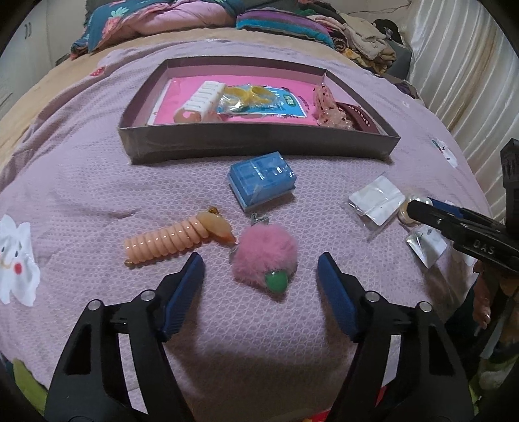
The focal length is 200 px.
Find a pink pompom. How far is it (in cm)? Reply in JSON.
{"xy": [267, 248], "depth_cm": 10.0}
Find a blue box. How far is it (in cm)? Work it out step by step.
Location: (260, 179)
Endpoints: (233, 190), (289, 166)
Size in the image = sqrt((289 - 233)^2 + (190 - 166)^2) = 61 px
Actual size ≈ 4.5 cm
Depth = focal length * actual size / size in the image = 200 * 4.5 / 61 = 14.8 cm
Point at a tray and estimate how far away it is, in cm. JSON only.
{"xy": [150, 137], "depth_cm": 13.6}
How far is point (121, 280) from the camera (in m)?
0.102
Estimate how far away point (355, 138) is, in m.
0.178
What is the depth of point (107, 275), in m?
0.101
